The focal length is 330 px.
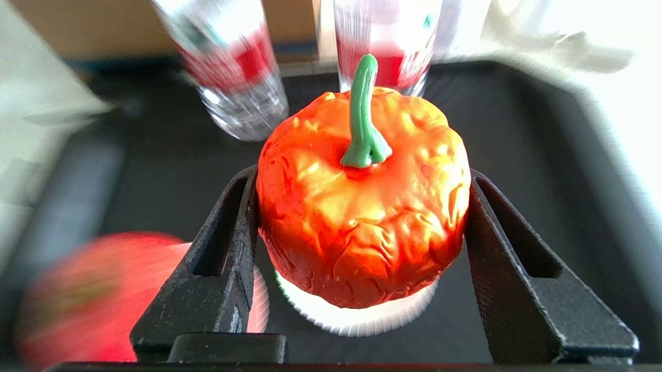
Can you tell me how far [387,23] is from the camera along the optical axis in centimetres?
20.1

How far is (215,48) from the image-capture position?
22.7 cm

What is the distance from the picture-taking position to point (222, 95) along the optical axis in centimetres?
26.4

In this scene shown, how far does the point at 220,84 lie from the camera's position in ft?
0.83

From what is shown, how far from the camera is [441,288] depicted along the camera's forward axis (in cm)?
22.2

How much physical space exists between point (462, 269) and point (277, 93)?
0.20m

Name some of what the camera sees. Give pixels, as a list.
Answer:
- black tray (517, 129)
- white ribbed disc (362, 320)

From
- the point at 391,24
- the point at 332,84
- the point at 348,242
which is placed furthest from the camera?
the point at 332,84

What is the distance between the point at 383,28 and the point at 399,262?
164 millimetres

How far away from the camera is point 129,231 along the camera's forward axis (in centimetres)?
27.5

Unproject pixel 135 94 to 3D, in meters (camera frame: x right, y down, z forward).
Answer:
(-0.209, -0.098, 0.349)

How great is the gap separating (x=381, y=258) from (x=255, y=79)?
214mm

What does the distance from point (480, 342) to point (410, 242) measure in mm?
155

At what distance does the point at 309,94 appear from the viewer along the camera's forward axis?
32.2cm

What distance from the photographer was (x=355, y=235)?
91 millimetres

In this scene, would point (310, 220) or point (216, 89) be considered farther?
point (216, 89)

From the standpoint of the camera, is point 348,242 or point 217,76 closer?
point 348,242

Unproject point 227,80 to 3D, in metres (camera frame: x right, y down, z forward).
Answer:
(-0.080, -0.081, 0.251)
